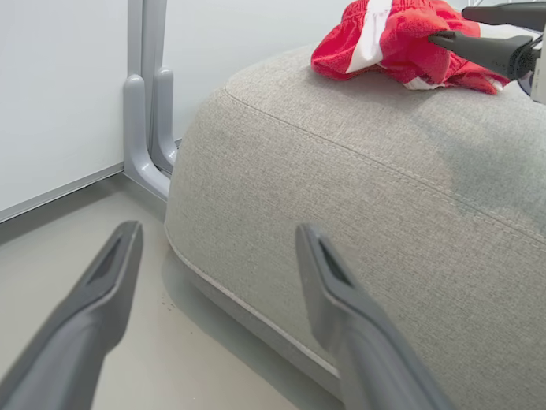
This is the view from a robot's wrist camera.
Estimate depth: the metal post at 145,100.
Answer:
It's about 64.9 centimetres away.
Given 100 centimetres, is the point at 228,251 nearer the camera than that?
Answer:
yes
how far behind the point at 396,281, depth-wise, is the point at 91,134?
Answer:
Close to 28.3 centimetres.
